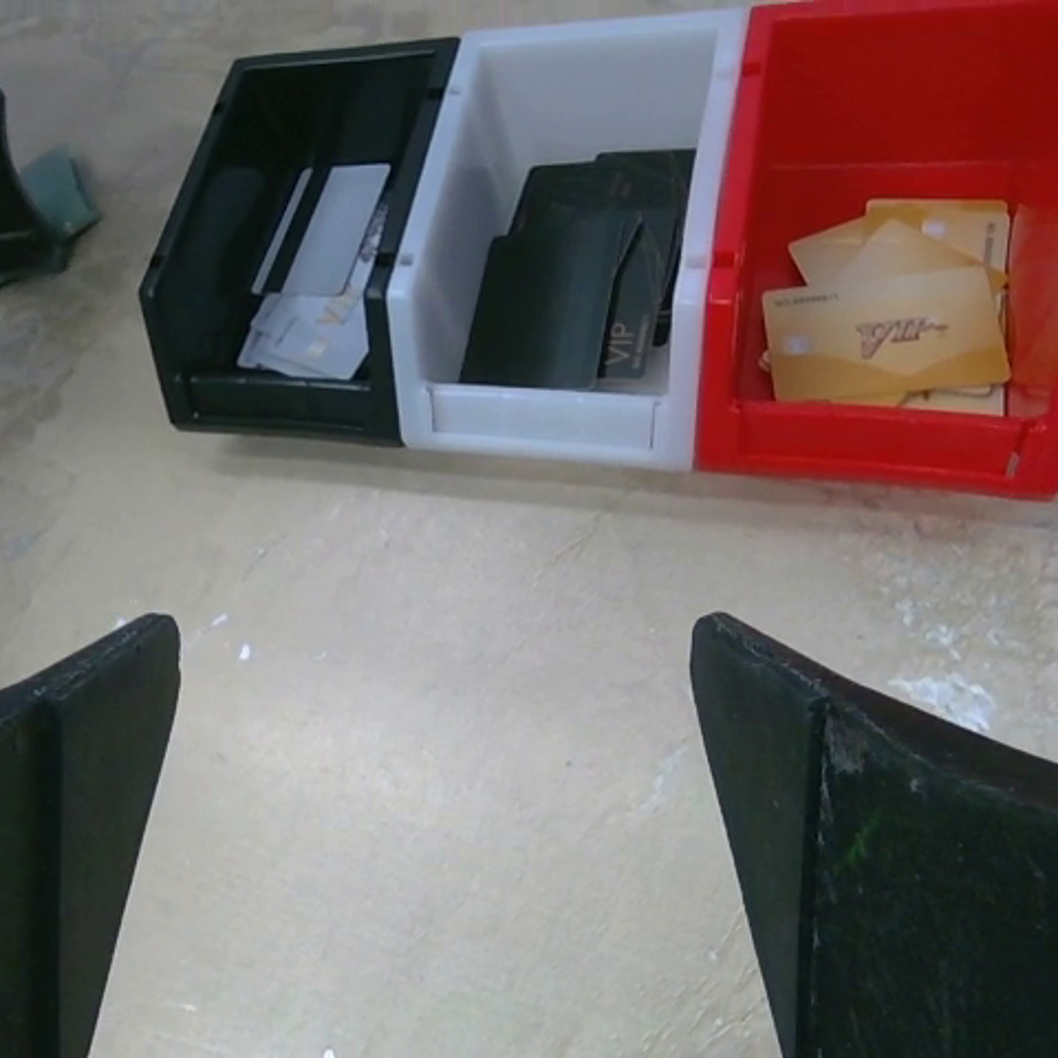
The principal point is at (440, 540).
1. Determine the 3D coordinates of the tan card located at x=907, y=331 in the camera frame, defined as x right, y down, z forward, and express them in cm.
18.7, -8.3, 34.3
